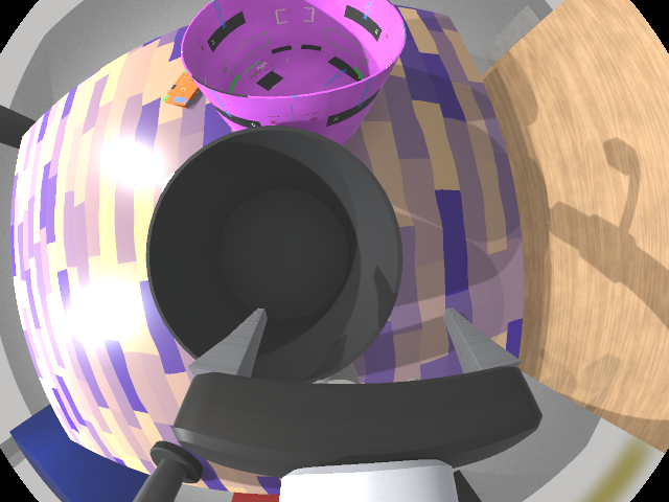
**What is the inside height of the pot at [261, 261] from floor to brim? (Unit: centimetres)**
9.4

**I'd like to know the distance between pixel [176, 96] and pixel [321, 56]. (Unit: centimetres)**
18.5

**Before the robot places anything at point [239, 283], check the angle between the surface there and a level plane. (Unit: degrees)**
0

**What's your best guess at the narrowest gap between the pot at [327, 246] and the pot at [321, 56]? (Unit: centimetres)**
0.7

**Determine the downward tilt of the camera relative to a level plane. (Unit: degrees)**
85

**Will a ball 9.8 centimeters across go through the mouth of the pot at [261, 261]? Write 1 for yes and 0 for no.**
1

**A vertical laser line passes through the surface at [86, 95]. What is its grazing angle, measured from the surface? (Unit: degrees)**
90

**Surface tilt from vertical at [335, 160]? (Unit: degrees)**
4

